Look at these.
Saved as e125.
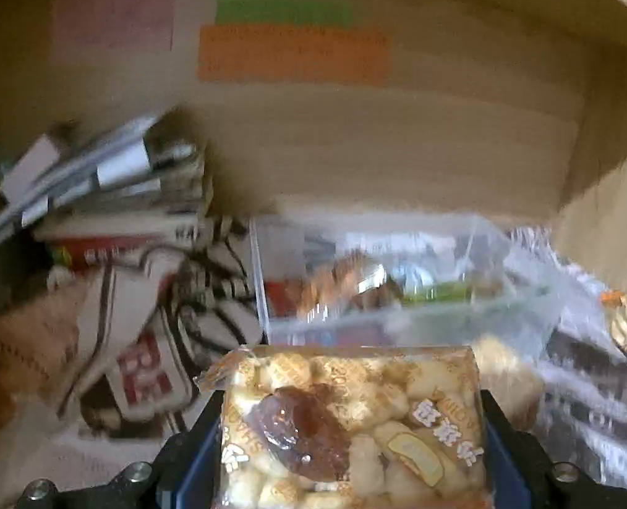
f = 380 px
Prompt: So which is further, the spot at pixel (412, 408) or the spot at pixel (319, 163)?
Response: spot at pixel (319, 163)

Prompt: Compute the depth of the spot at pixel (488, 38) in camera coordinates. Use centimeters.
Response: 37.6

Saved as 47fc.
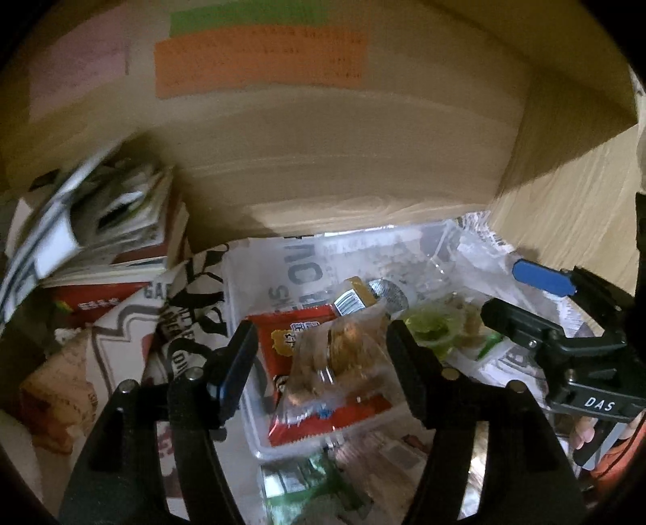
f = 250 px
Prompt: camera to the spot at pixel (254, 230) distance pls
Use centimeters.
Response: 29.5

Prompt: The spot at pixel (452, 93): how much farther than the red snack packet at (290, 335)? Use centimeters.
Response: 3.8

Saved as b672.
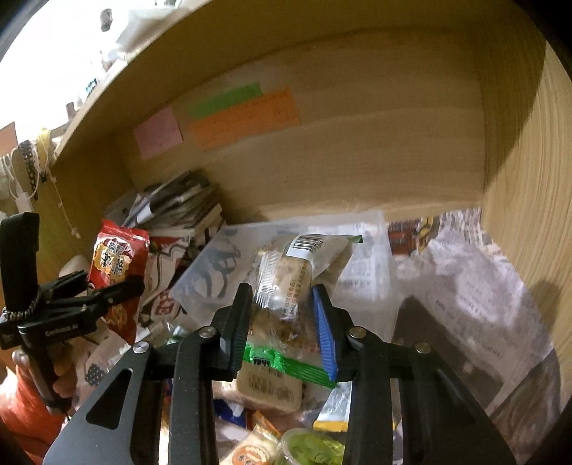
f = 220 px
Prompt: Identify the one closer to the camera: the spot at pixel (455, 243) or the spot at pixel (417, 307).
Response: spot at pixel (417, 307)

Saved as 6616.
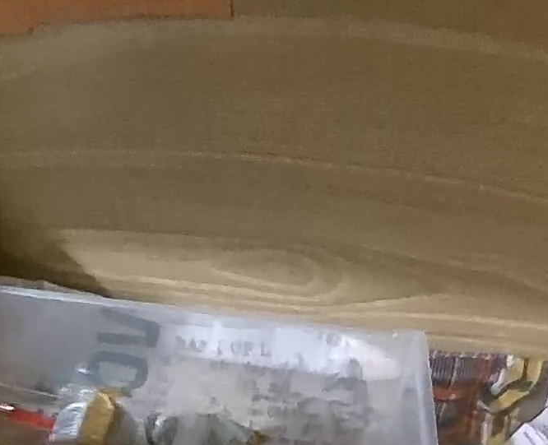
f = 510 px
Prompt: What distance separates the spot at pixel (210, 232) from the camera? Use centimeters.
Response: 30.7

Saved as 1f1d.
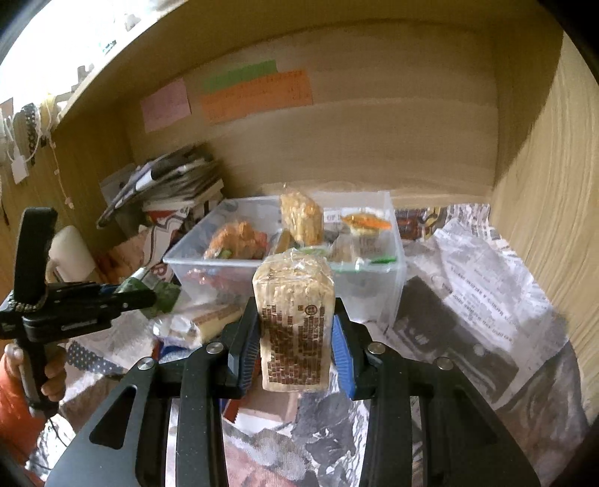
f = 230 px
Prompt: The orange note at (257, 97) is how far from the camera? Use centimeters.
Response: 32.6

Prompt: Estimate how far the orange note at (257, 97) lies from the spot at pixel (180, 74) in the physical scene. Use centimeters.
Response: 17.9

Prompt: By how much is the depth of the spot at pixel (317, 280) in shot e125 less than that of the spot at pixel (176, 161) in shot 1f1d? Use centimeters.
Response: 7.8

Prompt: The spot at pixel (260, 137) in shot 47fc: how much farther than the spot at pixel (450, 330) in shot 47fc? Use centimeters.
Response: 4.2

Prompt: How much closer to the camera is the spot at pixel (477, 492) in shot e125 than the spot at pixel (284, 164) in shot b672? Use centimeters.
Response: 29.1

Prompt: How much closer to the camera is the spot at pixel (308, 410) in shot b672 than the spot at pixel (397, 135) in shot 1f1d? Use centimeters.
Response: 15.0

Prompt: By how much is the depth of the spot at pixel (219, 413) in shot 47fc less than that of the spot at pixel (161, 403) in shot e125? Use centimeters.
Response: 18.2

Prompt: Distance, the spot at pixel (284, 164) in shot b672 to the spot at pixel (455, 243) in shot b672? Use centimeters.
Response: 32.1

